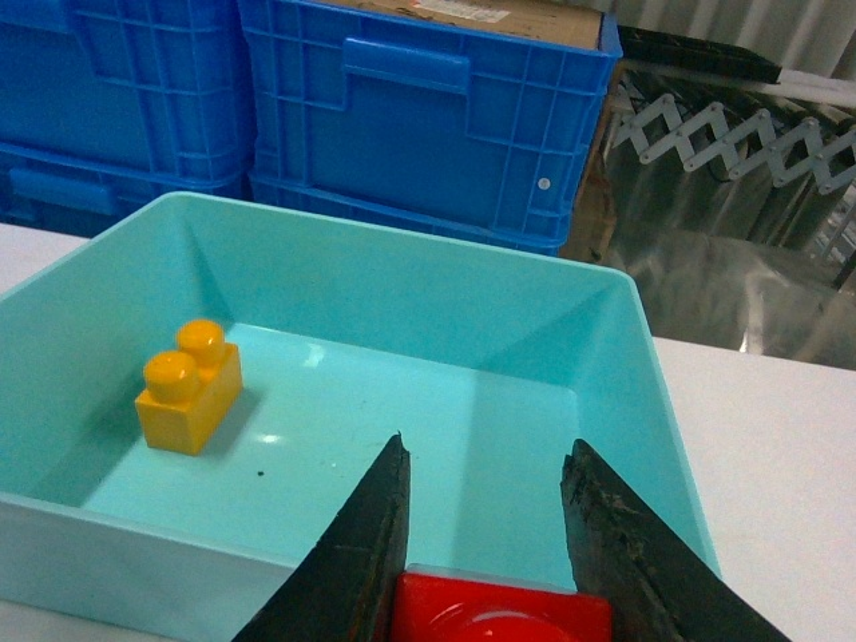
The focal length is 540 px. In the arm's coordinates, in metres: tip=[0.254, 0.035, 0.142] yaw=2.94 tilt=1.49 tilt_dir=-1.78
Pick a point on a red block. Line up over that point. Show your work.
Red block: at (498, 614)
Where the gripper would land: below the picture
Offset right in the picture ≈ 0.000 m
Offset up in the picture ≈ -0.033 m (measured in the arm's xy plane; from this camera angle, the point appears above the landing spot)
Picture right, in the arm's axes = (cos(yaw), sin(yaw)) = (cos(2.94), sin(2.94)) = (-0.980, 0.200)
Picture up, in the arm's axes = (-sin(yaw), cos(yaw)) = (-0.200, -0.980)
Move = offset right × picture right + offset up × picture up = 0.000 × (-0.980, 0.200) + (-0.033) × (-0.200, -0.980) = (0.007, 0.032) m
Goal = tip + move = (0.254, 0.035) + (0.007, 0.032) = (0.261, 0.067) m
Distance to move = √(0.007² + 0.032²) = 0.033 m
Lined up to begin with (within 0.02 m)? 0.033 ≥ 0.02, so no
